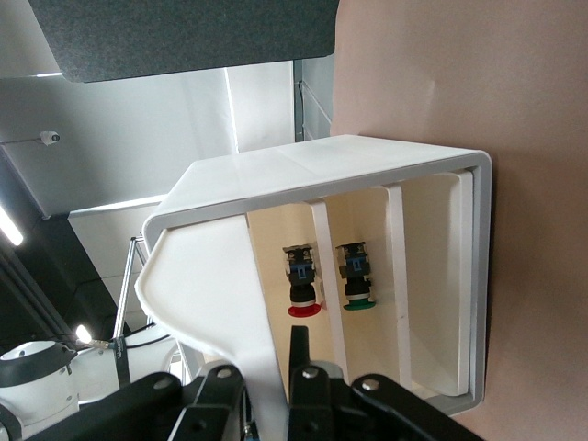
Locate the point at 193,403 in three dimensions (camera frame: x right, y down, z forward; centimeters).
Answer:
(-2.9, 5.0, 9.8)

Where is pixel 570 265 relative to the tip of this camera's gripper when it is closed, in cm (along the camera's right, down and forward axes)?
(20.6, -3.2, 8.9)

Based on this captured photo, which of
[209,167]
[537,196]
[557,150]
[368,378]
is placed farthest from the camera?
[209,167]

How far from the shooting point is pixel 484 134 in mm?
315

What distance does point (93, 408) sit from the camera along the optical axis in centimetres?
10.0

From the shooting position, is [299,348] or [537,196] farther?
[537,196]

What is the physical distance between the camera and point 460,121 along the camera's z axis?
1.129ft

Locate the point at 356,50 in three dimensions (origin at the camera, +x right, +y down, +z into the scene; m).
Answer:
(0.095, -0.275, 0.562)

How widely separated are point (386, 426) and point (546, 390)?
0.278m

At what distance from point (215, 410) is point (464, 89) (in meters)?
0.345

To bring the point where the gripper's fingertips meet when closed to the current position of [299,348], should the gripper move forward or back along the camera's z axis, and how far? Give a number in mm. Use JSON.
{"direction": "back", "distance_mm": 25}

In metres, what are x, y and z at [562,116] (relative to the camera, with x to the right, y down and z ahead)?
(0.181, -0.074, 0.240)

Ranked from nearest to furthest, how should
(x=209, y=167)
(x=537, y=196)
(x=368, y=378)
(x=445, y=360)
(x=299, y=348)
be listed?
1. (x=368, y=378)
2. (x=299, y=348)
3. (x=537, y=196)
4. (x=445, y=360)
5. (x=209, y=167)

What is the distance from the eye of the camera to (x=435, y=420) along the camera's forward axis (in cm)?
9.4

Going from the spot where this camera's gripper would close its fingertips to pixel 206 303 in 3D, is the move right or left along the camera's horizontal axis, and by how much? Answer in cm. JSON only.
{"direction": "left", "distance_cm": 3.1}

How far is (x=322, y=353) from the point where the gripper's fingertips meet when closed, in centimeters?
26.9

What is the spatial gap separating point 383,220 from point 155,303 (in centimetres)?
22.4

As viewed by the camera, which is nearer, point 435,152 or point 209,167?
point 435,152

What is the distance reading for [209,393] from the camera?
0.105 metres

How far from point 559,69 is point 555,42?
0.060ft

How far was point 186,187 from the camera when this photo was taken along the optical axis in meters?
0.354

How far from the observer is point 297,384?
0.368 feet

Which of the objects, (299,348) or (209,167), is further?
(209,167)

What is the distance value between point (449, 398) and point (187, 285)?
1.139ft

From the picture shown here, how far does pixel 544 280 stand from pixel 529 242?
0.032m

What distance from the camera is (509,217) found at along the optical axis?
0.303 m

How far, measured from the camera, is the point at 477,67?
310mm
